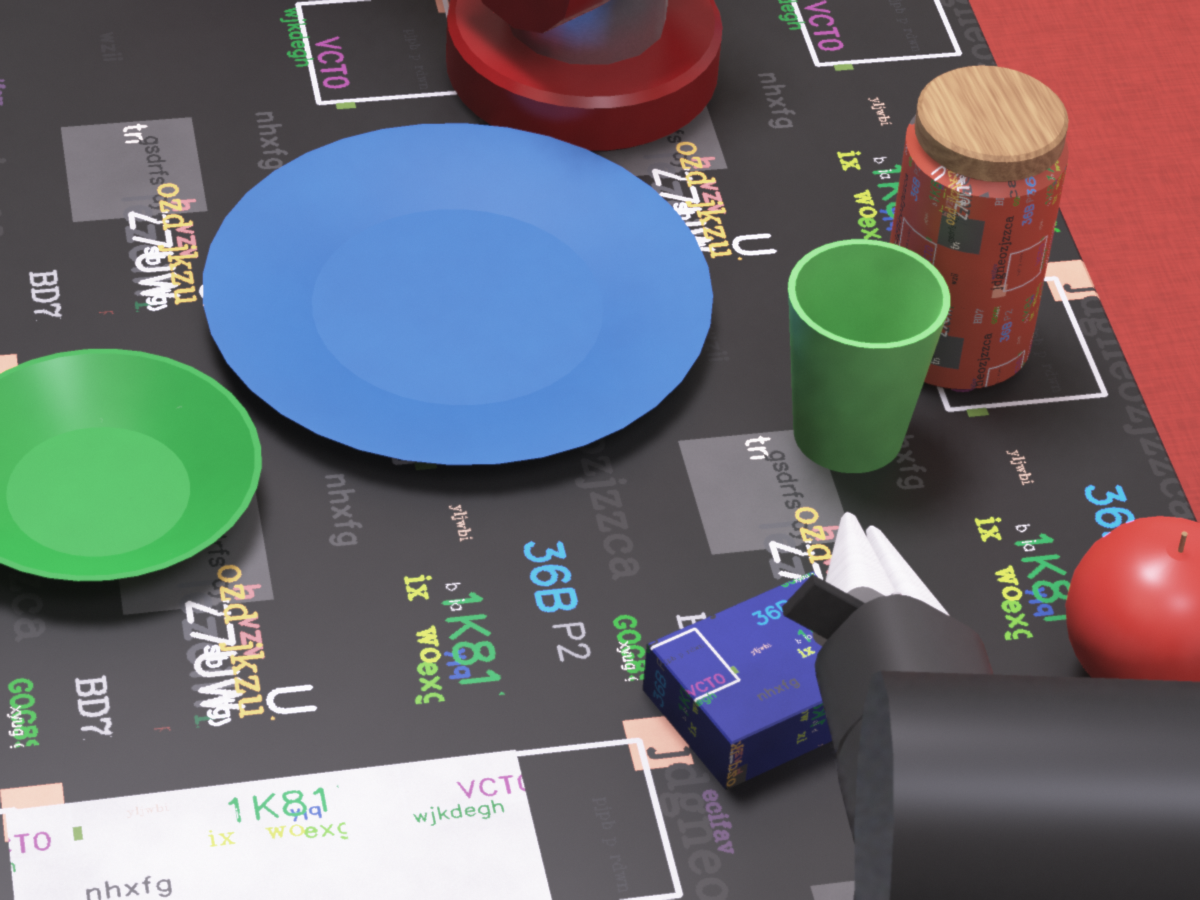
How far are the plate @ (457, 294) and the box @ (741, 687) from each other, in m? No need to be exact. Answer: 0.3 meters
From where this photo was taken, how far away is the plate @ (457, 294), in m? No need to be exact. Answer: 1.6 meters
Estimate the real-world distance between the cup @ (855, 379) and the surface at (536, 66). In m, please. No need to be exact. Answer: 0.3 meters
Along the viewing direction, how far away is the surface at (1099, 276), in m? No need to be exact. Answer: 2.6 meters
